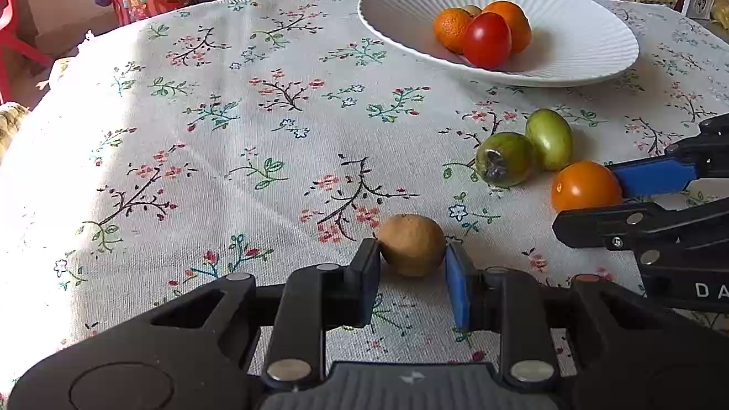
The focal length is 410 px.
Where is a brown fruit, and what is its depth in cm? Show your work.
Pixel: (412, 245)
Edges: (411, 214), (411, 277)
Apparent size = 277 - 214 = 63 px
Physical size: about 2.4 cm
Depth = focal length * physical size / apparent size = 410 * 2.4 / 63 = 15.6 cm
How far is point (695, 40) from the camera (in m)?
0.42
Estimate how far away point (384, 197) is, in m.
0.19
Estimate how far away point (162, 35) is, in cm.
30.1
